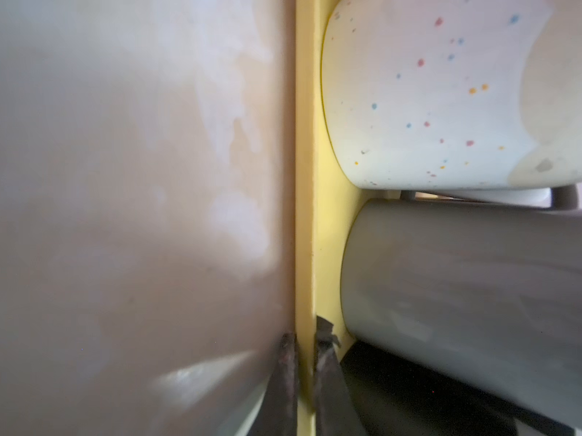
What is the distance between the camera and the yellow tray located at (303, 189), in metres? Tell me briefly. Estimated at 0.090 m.
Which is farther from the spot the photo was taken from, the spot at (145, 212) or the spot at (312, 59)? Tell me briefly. The spot at (312, 59) is the farther one.
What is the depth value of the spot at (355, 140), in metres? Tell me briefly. The camera is 0.099 m from the spot at (355, 140).
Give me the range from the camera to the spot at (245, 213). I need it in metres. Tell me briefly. Somewhere near 0.080 m.
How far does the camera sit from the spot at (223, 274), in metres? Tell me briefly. The depth is 0.076 m.
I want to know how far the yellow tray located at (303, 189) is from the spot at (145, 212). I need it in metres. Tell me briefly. Somewhere around 0.051 m.
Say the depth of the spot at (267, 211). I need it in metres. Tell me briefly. Estimated at 0.087 m.
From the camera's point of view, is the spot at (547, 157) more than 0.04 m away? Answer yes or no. yes
